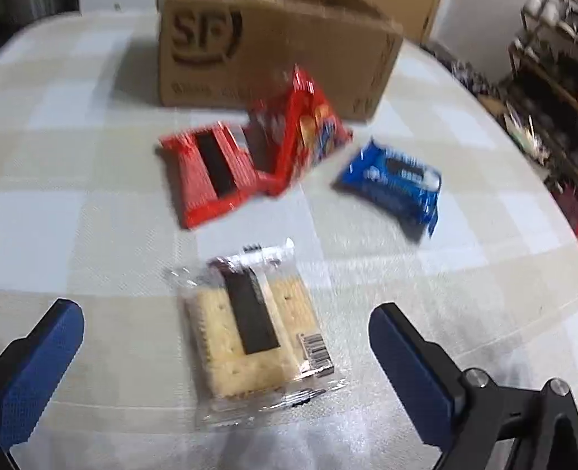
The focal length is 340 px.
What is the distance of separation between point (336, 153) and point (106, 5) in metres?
1.81

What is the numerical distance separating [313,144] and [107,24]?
1.489ft

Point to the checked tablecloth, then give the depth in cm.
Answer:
(23,211), 21.4 cm

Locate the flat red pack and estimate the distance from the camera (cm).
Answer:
(210, 175), 24.6 cm

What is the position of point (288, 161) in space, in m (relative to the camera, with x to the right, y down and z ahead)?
(0.000, -0.056, 0.260)

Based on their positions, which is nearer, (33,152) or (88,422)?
(88,422)

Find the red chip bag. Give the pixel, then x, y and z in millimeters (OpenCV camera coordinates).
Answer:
[303, 127], at (12, -81, 255)

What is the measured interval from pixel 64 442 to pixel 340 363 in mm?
173

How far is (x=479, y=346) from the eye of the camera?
0.775 feet

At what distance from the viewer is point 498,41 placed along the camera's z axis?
200.2 cm

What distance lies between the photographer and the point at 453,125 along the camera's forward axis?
439 mm

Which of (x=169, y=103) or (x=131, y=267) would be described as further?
(x=169, y=103)

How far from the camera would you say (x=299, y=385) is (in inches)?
7.29

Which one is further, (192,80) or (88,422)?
(192,80)

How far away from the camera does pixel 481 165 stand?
1.296 feet

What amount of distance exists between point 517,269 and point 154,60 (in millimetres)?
495

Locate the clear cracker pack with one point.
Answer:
(258, 334)

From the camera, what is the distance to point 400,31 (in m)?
0.28

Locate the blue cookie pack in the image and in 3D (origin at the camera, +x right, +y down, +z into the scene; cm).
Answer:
(392, 183), at (8.7, -4.0, 27.5)

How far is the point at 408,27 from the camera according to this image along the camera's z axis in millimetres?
2614

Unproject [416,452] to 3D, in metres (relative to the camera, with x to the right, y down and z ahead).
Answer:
(0.090, 0.143, 0.183)

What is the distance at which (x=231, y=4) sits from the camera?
0.23 m
